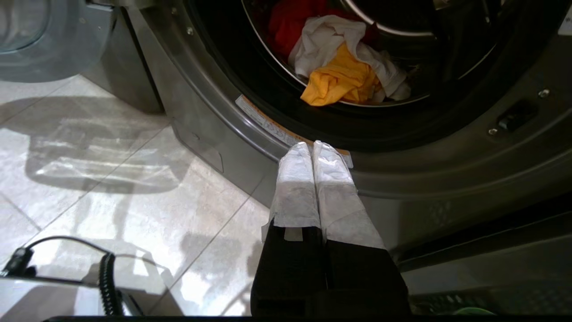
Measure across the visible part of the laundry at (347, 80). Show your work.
True size ≈ 11.6 cm
Endpoints: (320, 106), (365, 63)
Size in pixels = √((365 − 320)² + (106 − 63)²) = 62 px
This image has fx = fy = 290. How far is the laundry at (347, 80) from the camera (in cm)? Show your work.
Depth = focal length × true size ÷ size in pixels = 290 × 11.6 ÷ 62 = 54.3 cm
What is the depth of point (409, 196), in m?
0.429
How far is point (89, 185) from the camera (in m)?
0.754
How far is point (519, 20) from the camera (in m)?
0.230
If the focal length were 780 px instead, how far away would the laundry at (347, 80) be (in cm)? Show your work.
Depth = focal length × true size ÷ size in pixels = 780 × 11.6 ÷ 62 = 145.9 cm
